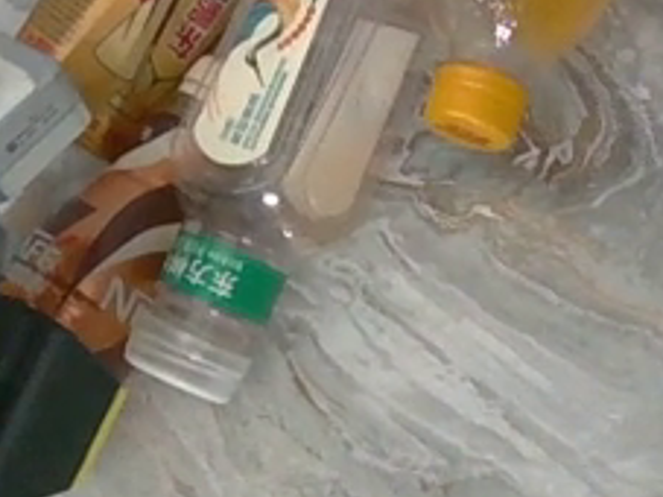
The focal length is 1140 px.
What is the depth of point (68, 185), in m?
0.448
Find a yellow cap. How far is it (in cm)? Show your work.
Position in the image: (474, 109)
Opposite edges: (433, 92), (522, 122)
Span in the image = sqrt((522 - 433)^2 + (122 - 92)^2) = 94 px
Physical span ≈ 2.9 cm
Distance from the camera = focal length * physical span / span in the image = 1140 * 2.9 / 94 = 35.2 cm
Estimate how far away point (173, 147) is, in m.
0.406
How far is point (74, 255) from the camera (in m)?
0.392
